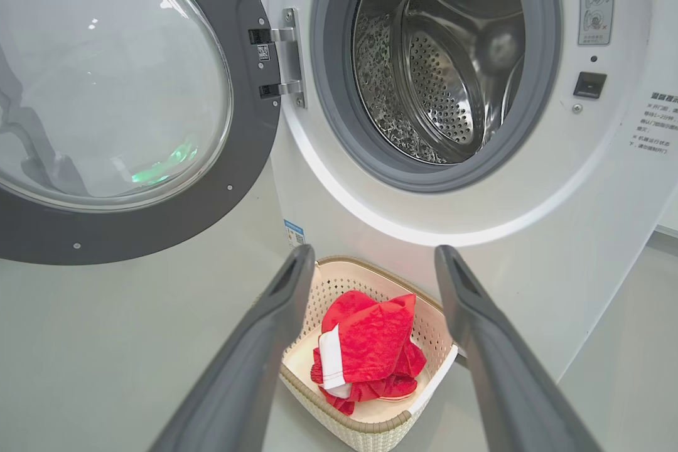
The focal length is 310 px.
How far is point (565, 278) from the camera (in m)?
0.35
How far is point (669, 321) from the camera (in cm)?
60.9
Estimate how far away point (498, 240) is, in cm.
37.3
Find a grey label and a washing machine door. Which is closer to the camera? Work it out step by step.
Grey label: at (594, 22), depth ≈ 24.2 cm
Washing machine door: at (118, 233), depth ≈ 38.2 cm
Comparison: 24.2 < 38.2
Closer to the camera: grey label
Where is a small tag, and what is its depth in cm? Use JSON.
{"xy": [262, 53], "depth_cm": 42.1}
